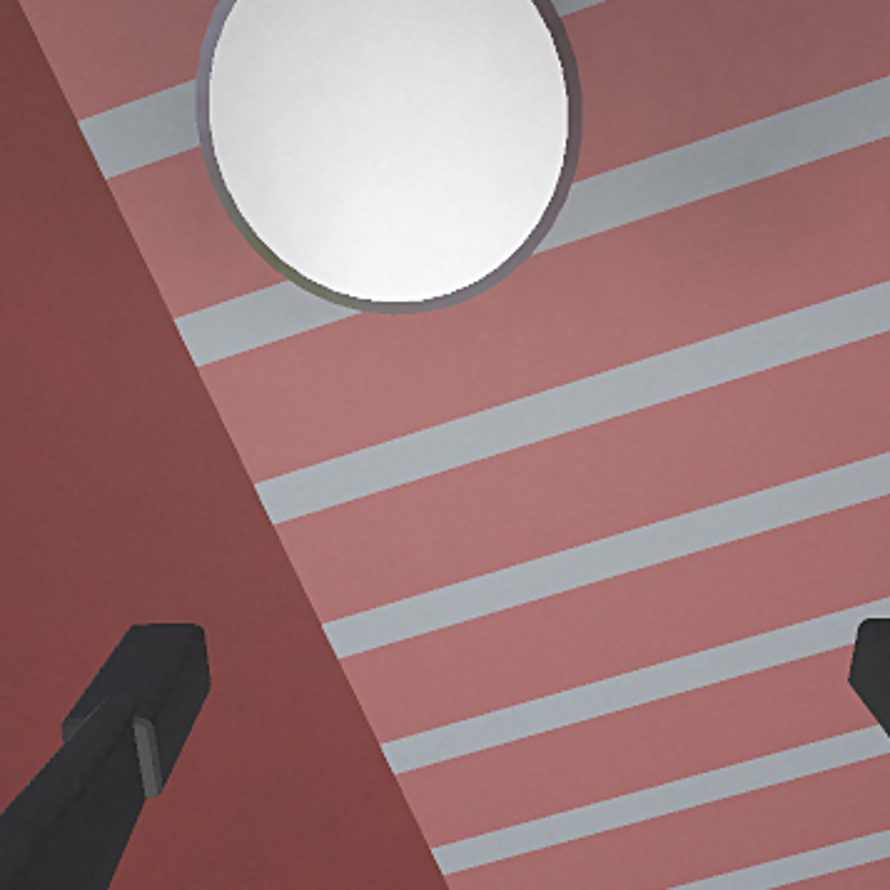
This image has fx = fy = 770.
Question: Left or right of the claw is the can at (390, 115)? Tell me briefly.
Answer: Looks like left.

Question: Lining up with point (686, 769) — what's the left/right and up/down move for the gripper, in millimetres? Answer in a sentence.
Answer: The offset is 72 millimeters right and 149 millimeters down.

Question: Along the approach direction, how far is the can at (390, 115) past the fingertips, in millimetres? Answer in a sentence.
Answer: I'd say 90 millimeters.

Question: What's the distance between the gripper's fingertips and point (51, 290), in millimetres? Tell me briefly.
Answer: Around 179 millimeters, I'd say.

Question: Along the gripper's pointing direction, how far is the fingertip plane from point (686, 769), in millimetres? Tell me briefly.
Answer: 136 millimeters along the approach axis.

